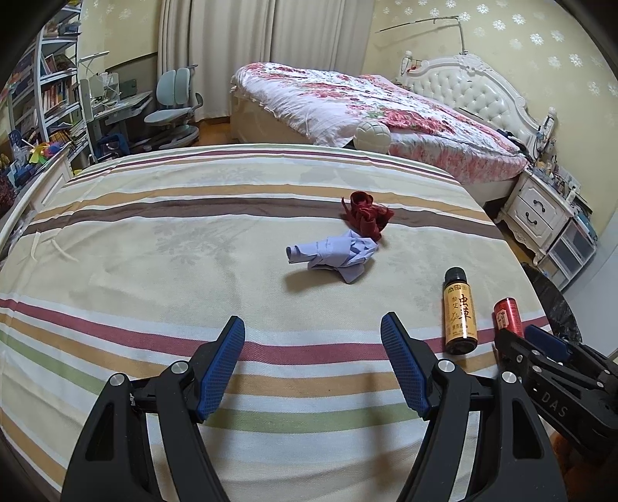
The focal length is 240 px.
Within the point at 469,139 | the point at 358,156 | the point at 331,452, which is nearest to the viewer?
the point at 331,452

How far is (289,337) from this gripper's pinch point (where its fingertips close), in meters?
0.020

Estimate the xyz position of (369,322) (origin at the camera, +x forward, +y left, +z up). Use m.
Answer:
(0.152, -0.038, -0.042)

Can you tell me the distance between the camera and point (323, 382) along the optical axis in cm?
12.2

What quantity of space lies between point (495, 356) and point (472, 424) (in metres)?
0.063

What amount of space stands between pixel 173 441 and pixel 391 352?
0.095 metres

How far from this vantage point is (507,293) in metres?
0.185

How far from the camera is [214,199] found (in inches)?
8.94

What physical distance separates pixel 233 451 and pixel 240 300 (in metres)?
0.098

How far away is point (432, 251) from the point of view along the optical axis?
0.690 feet

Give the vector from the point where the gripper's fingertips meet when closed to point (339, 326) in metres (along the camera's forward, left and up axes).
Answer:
(0.017, -0.018, -0.008)

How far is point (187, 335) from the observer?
13.0cm

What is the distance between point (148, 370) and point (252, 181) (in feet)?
0.724

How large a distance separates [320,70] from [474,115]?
1.891 metres

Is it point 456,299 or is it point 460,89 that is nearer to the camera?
point 456,299

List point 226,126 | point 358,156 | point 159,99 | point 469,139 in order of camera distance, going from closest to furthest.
point 358,156
point 469,139
point 159,99
point 226,126

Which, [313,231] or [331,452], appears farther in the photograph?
[313,231]

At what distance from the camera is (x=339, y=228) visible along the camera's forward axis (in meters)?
0.215

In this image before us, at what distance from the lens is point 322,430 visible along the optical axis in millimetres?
102

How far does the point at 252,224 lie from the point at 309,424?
0.544 feet

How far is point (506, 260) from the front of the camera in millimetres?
223

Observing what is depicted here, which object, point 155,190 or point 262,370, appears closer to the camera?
point 262,370

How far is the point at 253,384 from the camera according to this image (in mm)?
117

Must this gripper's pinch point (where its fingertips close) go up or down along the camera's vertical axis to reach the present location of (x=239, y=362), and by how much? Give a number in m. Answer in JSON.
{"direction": "down", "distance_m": 0.025}

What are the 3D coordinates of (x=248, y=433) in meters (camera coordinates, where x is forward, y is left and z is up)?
(0.096, 0.034, -0.091)

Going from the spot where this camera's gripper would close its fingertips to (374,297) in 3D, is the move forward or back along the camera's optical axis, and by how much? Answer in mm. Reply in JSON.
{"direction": "forward", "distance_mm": 37}

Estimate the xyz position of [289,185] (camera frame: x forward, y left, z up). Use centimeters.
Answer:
(25.8, 2.6, 8.3)
